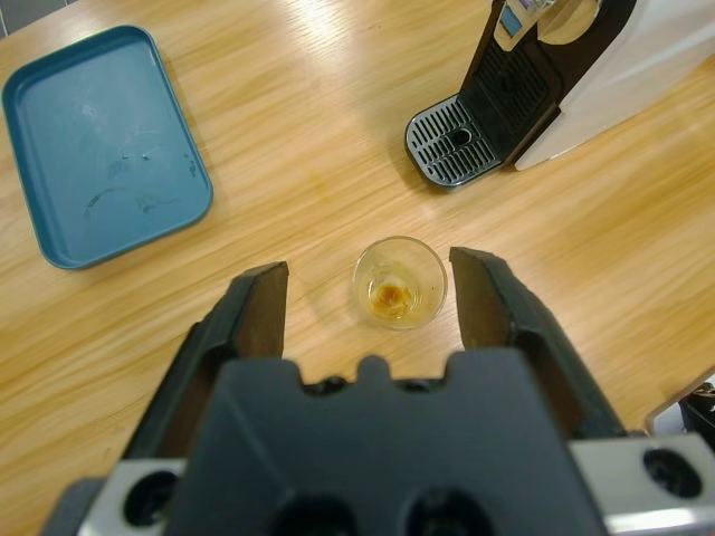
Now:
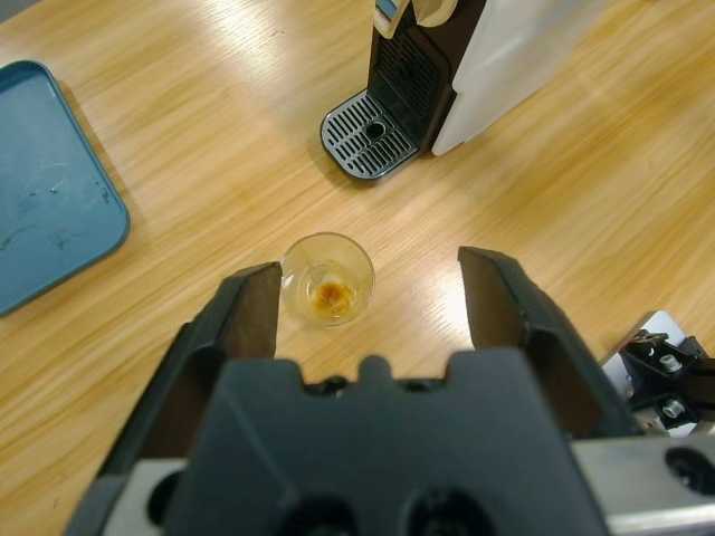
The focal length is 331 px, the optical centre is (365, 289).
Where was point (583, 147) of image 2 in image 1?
[673, 182]
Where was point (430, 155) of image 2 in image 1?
[511, 169]
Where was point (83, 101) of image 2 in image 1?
[181, 73]
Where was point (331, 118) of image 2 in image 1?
[418, 120]
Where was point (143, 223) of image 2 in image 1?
[224, 201]
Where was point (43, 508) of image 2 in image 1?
[93, 455]
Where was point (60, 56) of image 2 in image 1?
[164, 25]
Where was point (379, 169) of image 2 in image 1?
[459, 177]
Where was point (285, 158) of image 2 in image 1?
[365, 154]
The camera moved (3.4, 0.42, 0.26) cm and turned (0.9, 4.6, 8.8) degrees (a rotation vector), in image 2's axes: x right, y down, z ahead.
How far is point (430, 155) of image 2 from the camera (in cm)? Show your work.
Match in image 1: (511, 169)
Lens distortion: small
Without the rotation = (511, 169) rotated by (-0.9, -4.6, -8.8) degrees = (461, 160)
Parallax in x = 461 − 430 = 31 px
Pixels from centre = 461 − 365 = 96 px
Depth = (focal length × move right − pixels from centre × move ahead) / parallax = (331 × 3.4 − 96 × 0.26) / 31 = (1125.4 − 24.96) / 31 = 1100.44 / 31 = 35.5 cm
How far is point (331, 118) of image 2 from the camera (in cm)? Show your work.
Match in image 1: (418, 120)
Lens distortion: small
Without the rotation = (418, 120) rotated by (-0.9, -4.6, -8.8) degrees = (365, 124)
Parallax in x = 365 − 331 = 34 px
Pixels from centre = 365 − 365 = 0 px
Depth = (focal length × move right − pixels from centre × move ahead) / parallax = (331 × 3.4 − 0 × 0.26) / 34 = (1125.4 − 0) / 34 = 1125.4 / 34 = 33.1 cm
